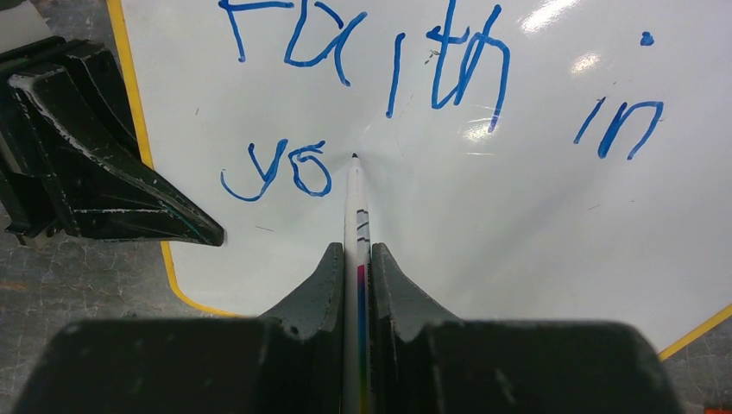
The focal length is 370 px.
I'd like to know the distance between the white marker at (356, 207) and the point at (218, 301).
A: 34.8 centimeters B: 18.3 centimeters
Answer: B
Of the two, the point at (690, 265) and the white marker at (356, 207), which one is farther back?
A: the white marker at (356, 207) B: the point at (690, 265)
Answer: B
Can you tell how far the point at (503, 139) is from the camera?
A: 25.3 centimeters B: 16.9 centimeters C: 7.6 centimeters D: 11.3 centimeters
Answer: B
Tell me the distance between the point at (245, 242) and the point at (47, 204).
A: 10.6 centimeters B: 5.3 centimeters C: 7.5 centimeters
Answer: A
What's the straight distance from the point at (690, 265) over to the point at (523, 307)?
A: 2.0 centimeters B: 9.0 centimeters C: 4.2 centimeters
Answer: B
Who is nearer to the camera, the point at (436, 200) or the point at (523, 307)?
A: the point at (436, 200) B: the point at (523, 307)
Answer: A
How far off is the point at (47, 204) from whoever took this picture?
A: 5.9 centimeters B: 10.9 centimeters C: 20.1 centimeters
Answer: C
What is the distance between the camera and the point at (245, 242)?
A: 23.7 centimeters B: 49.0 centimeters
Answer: A
